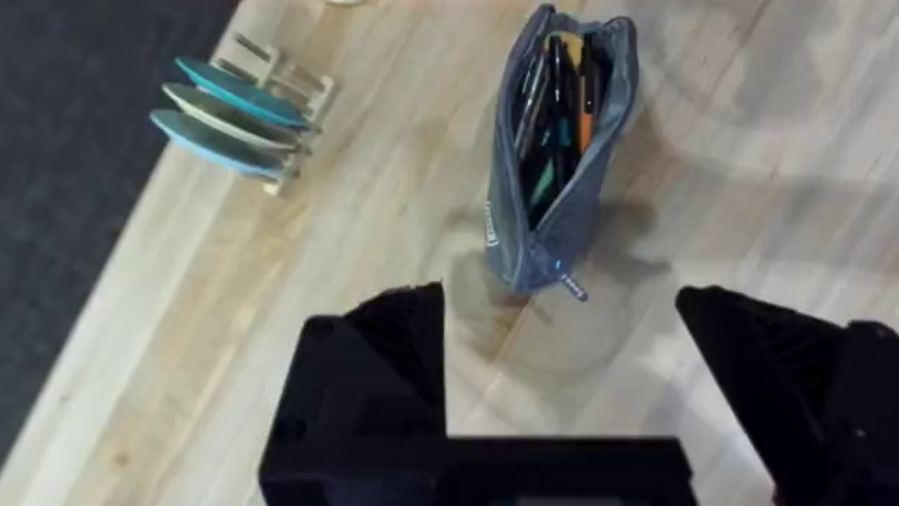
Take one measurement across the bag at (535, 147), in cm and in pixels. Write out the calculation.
Real span ≈ 8.4 cm
Edge pixels: (495, 139), (607, 162)
Apparent span = sqrt((607 - 495)^2 + (162 - 139)^2) = 114 px
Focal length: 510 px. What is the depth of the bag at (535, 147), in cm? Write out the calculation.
Depth = focal length * real span / apparent span = 510 * 8.4 / 114 = 37.6 cm
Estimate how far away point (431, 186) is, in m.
0.488
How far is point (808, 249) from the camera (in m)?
0.426
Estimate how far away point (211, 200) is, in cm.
53.3
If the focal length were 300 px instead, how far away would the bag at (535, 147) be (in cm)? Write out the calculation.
Depth = focal length * real span / apparent span = 300 * 8.4 / 114 = 22.1 cm
